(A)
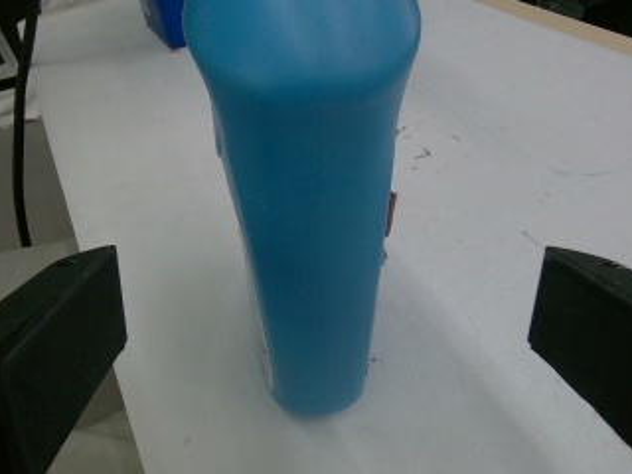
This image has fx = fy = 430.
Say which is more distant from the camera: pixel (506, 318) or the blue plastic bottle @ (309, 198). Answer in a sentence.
Pixel (506, 318) is further.
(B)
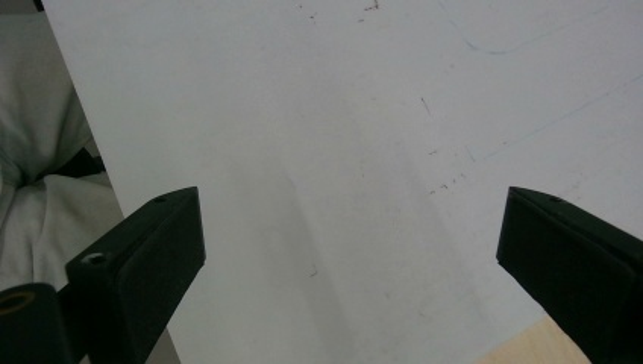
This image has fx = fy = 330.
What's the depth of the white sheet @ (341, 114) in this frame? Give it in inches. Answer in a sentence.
It's about 10 inches away.
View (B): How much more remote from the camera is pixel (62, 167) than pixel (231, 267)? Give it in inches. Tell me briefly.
8 inches more distance.
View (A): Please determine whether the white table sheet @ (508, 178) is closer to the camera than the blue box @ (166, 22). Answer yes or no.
Yes
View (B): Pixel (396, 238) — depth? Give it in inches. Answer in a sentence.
The depth is 9 inches.
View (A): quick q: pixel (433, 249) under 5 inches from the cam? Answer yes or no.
No
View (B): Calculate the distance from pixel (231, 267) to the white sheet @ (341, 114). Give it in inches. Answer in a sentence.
That's roughly 5 inches.
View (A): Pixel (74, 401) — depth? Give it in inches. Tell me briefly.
Roughly 3 inches from the viewpoint.
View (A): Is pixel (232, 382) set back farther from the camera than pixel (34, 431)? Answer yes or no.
Yes
